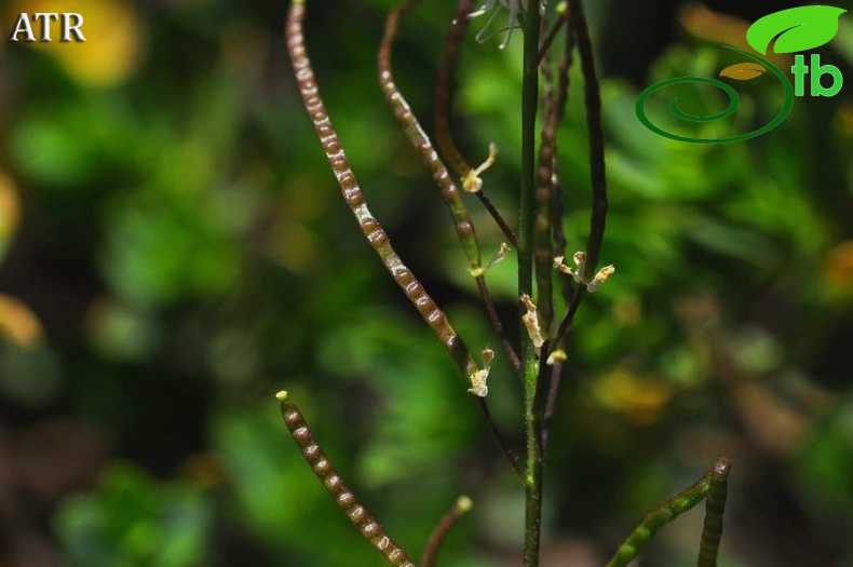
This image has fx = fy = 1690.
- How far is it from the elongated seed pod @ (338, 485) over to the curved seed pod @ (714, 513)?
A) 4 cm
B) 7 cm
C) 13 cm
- A) 4 cm
